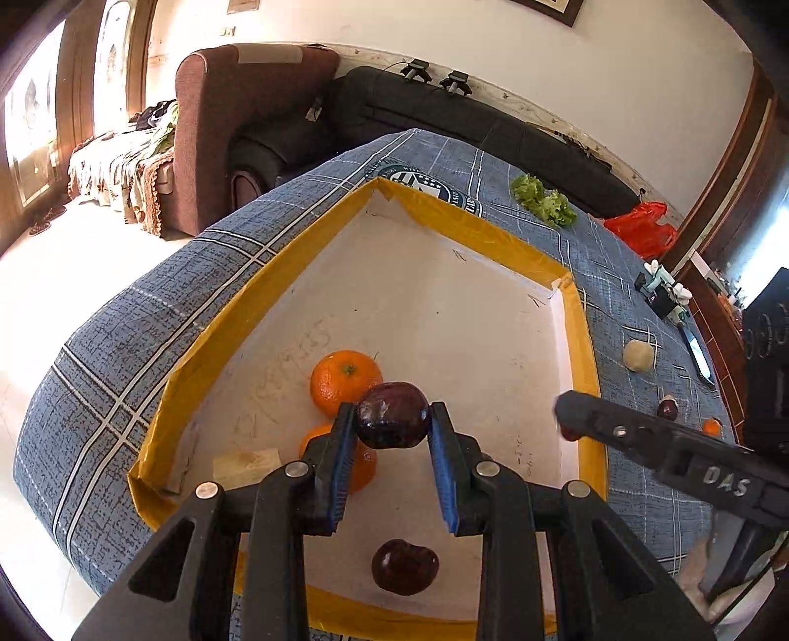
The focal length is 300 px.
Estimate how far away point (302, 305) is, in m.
0.193
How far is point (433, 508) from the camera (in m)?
0.138
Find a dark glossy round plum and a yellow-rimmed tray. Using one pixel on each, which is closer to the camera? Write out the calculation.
Dark glossy round plum: pixel (393, 412), depth ≈ 10.8 cm
Yellow-rimmed tray: pixel (461, 310), depth ≈ 24.3 cm
Compare the depths: 10.8 < 24.3
Closer to the camera: dark glossy round plum
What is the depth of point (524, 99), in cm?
114.9
